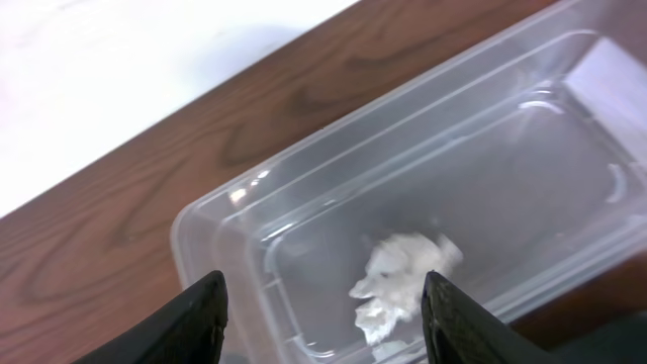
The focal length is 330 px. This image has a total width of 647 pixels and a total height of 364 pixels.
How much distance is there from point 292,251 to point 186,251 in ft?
0.34

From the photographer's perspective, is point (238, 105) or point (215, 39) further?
point (238, 105)

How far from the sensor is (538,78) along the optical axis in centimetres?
26.7

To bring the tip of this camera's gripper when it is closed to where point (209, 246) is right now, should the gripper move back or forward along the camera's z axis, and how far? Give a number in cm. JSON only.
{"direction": "forward", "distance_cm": 11.6}

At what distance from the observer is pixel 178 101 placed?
0.36 meters

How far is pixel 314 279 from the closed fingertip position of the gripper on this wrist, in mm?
175

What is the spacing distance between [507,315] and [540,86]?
190mm

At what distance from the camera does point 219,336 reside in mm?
92

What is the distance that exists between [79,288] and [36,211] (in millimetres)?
114

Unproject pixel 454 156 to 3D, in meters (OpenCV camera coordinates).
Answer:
(0.115, -0.021, 0.280)

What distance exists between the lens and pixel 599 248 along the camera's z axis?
0.770 ft

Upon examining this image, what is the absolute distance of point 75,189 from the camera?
359 millimetres

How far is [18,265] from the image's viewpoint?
0.34m

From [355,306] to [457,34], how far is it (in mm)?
280

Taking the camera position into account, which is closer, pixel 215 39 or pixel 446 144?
pixel 446 144

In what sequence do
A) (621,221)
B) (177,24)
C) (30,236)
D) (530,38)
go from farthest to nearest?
(30,236) > (177,24) > (621,221) > (530,38)

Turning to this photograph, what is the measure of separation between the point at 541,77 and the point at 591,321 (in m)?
0.19

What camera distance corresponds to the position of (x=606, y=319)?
0.22m

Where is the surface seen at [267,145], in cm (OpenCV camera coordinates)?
(-5.3, -3.5, 32.9)

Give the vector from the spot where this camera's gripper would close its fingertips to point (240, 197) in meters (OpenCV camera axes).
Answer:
(-0.051, -0.024, 0.116)

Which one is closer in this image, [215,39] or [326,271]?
[326,271]

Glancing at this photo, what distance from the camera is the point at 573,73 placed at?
25.2cm

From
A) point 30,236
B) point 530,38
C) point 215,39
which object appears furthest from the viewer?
point 30,236

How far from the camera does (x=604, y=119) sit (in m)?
0.25

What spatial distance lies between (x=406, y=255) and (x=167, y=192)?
0.24 m

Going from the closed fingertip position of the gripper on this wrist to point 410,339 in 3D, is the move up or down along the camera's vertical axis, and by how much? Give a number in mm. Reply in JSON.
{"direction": "down", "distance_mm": 77}

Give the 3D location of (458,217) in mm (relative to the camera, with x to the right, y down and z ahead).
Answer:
(111, 30, 262)
